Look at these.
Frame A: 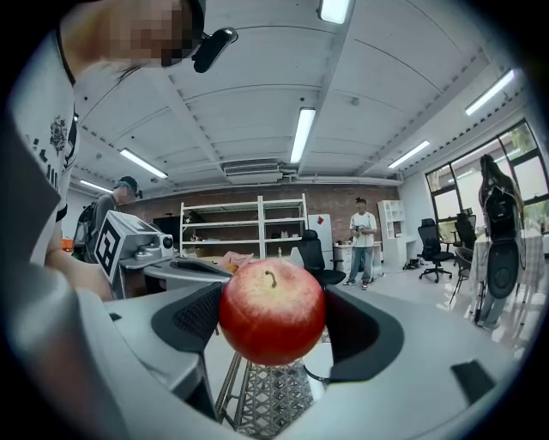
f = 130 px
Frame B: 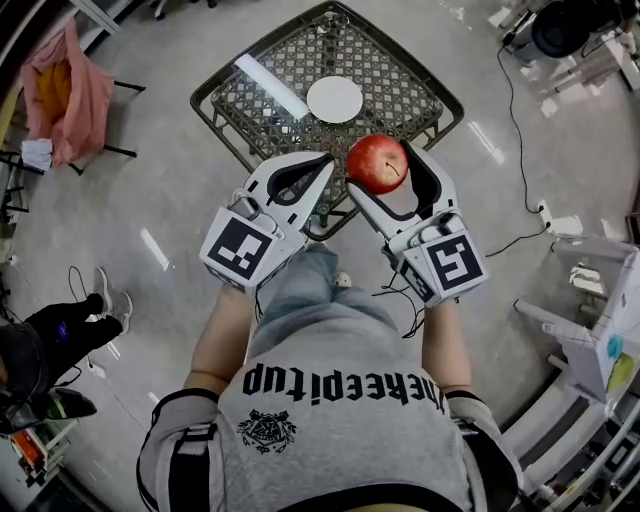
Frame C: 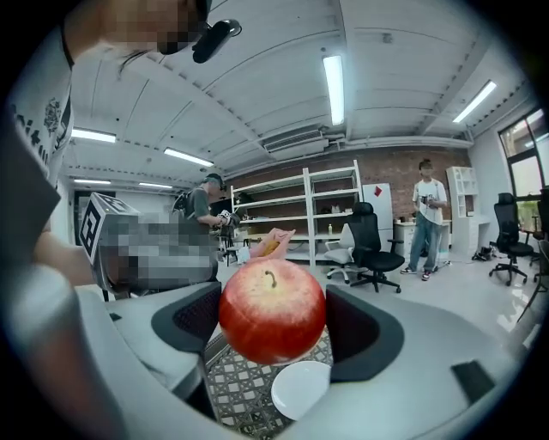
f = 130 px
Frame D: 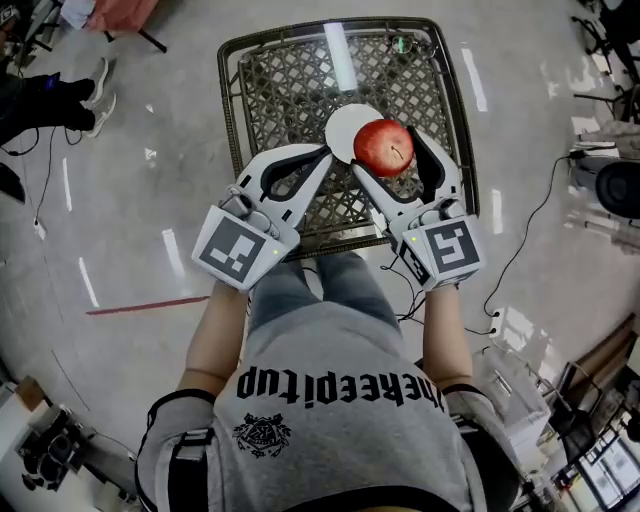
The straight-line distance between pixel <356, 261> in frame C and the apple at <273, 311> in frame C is one hundred sixty-four centimetres.
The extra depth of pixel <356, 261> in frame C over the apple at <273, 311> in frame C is one hundred twenty-six centimetres.
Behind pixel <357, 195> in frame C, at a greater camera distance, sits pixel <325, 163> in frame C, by forty-three centimetres.
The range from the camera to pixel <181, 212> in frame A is two hundred forty-five centimetres.
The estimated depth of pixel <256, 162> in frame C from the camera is three hundred thirty-two centimetres.
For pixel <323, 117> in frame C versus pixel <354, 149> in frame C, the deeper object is pixel <354, 149> in frame C.
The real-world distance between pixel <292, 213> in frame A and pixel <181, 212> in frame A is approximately two hundred fifty centimetres.
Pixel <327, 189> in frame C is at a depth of two hundred fifty-eight centimetres.
